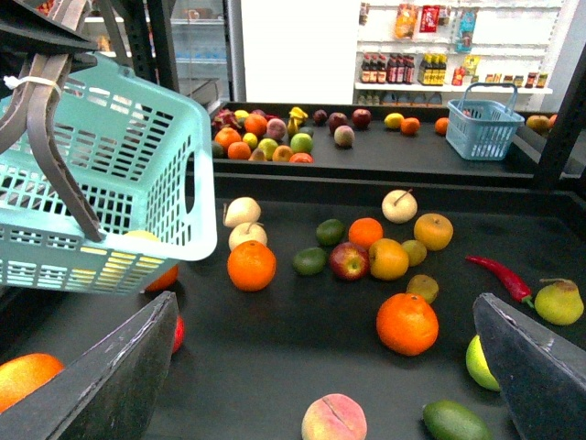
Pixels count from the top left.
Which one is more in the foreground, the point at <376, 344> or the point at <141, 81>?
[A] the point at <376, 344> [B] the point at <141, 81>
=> B
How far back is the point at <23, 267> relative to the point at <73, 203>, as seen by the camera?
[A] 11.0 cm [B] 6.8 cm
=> A
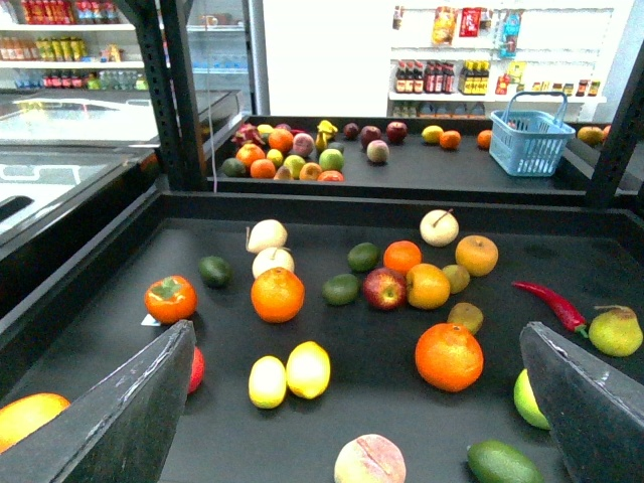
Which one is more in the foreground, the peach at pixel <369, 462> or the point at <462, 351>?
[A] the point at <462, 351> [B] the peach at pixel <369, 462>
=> B
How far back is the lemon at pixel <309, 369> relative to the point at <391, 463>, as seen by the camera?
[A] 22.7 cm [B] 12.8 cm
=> B
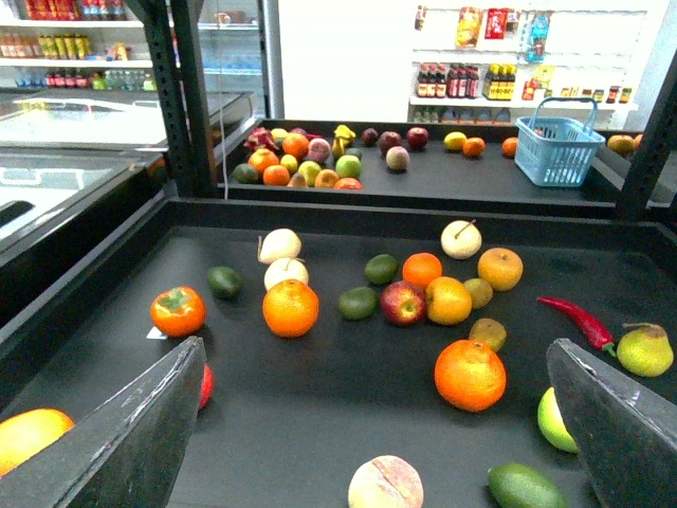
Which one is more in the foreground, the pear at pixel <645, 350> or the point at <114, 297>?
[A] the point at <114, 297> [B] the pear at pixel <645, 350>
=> B
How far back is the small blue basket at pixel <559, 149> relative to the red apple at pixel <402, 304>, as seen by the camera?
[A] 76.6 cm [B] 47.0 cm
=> A
